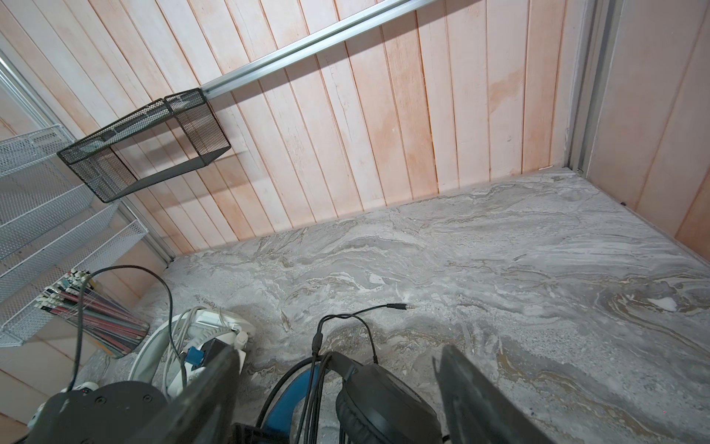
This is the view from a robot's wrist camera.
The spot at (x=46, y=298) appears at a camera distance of 47.4 cm.
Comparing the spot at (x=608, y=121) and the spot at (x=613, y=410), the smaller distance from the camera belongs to the spot at (x=613, y=410).
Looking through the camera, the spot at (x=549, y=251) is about 39.2 cm away.
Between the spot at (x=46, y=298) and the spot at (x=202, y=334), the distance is 35.4 cm.
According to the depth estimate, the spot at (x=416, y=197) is 65.5 cm from the camera.
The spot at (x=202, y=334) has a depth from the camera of 39.3 cm.
